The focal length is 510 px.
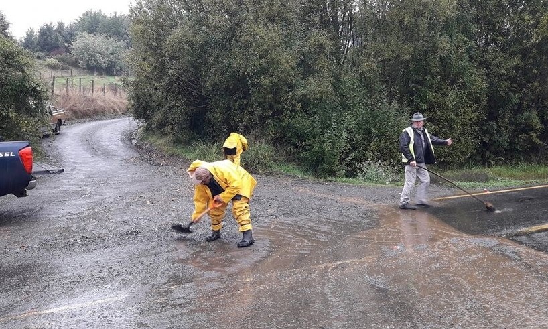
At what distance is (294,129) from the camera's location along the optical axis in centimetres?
1460

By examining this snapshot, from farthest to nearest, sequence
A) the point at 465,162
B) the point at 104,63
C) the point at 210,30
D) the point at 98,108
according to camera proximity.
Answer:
the point at 104,63, the point at 98,108, the point at 465,162, the point at 210,30

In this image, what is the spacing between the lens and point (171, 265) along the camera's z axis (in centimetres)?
590

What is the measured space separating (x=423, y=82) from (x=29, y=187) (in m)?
12.3

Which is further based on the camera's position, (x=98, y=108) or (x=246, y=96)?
(x=98, y=108)

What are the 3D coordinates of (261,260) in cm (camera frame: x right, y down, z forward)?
(-15, 116, 613)

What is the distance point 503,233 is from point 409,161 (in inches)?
86.3

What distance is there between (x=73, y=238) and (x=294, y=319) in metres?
3.90

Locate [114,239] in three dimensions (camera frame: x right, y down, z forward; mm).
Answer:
(-2186, 1031, 6965)

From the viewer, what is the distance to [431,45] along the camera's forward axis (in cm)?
1546

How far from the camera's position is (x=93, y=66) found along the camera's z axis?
203 feet

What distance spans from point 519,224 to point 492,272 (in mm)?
2687

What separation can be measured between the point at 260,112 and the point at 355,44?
4.13m

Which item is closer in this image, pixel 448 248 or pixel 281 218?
pixel 448 248

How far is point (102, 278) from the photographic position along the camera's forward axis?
5500 millimetres

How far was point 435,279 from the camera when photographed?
5.58m

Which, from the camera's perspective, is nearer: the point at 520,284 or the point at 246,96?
the point at 520,284

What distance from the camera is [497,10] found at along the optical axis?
57.1 feet

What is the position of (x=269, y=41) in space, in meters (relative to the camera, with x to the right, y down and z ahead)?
(-0.12, -3.32, 13.67)

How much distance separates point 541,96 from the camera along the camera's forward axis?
60.2 ft

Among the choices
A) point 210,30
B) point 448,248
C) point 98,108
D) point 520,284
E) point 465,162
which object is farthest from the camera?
point 98,108

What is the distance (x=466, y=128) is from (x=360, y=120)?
4.55m

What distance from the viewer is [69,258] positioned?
6.16 metres
